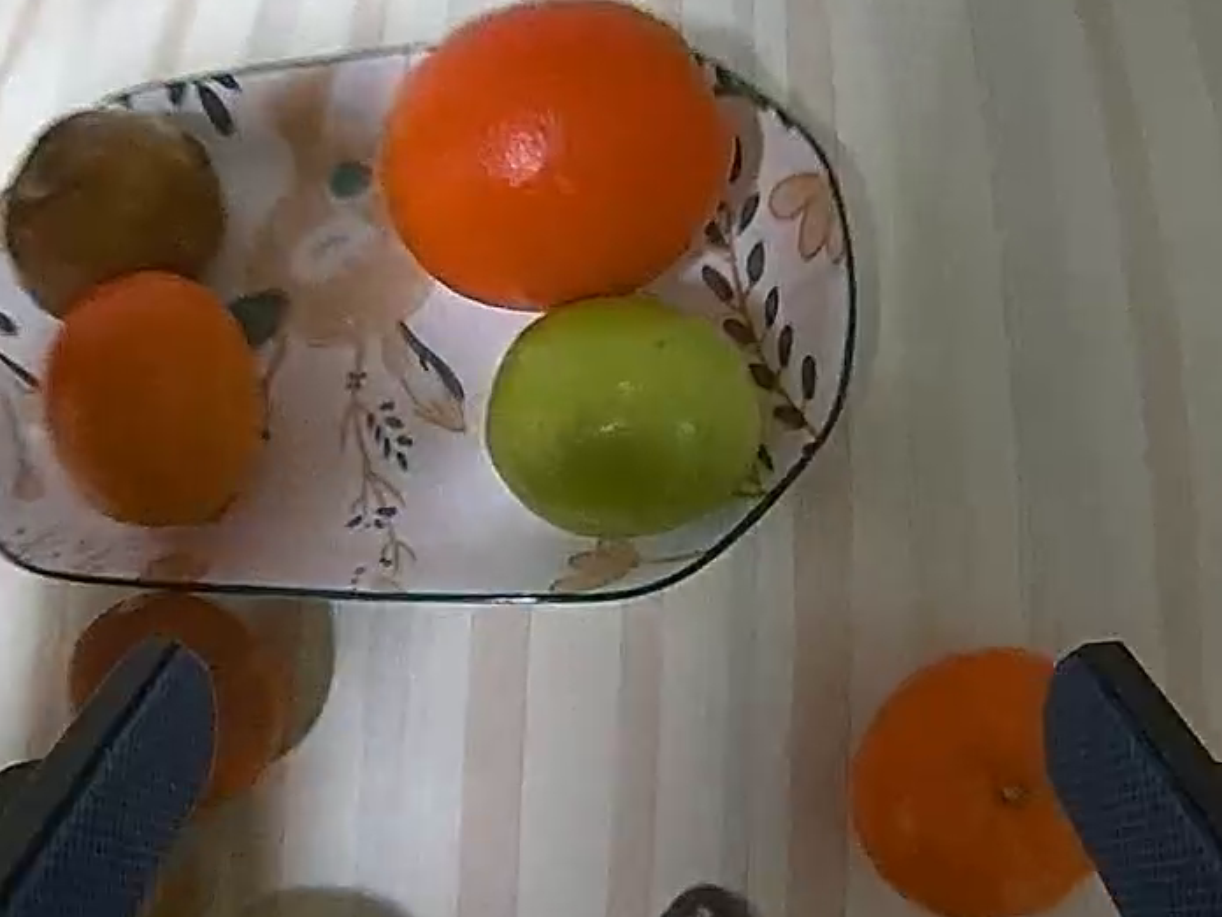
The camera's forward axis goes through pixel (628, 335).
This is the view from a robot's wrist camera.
Can you work out the 3D position of the green apple relative to the camera? Please use x forward, y right, z up and give the numbers in centimeters. -> (23.1, 0.2, -1.4)
